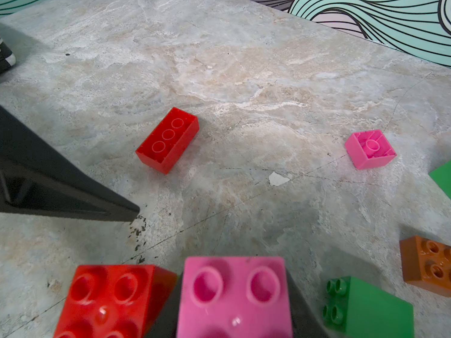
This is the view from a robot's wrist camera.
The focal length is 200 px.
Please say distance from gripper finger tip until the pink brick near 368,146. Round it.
Approx. 0.19m.
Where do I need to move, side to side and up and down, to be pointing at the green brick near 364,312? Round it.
Right: 0.08m, down: 0.05m.
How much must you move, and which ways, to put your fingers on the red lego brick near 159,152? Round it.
Left: 0.07m, up: 0.00m, forward: 0.11m.
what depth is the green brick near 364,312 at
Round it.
Approx. 0.13m.
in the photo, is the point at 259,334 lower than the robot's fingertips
Yes.
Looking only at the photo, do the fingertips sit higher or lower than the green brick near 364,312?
Higher.
